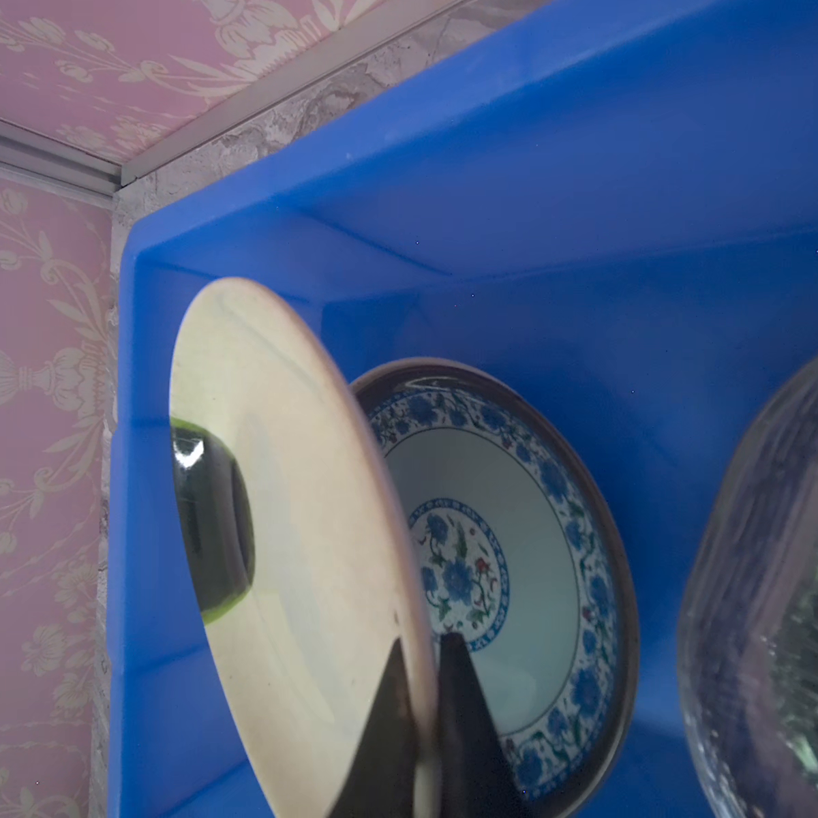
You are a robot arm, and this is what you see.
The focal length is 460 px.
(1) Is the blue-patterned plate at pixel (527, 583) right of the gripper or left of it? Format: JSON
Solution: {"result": "right"}
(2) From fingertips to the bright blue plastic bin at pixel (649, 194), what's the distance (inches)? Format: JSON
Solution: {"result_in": 4.5}
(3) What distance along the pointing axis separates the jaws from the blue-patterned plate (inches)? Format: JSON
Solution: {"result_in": 2.1}
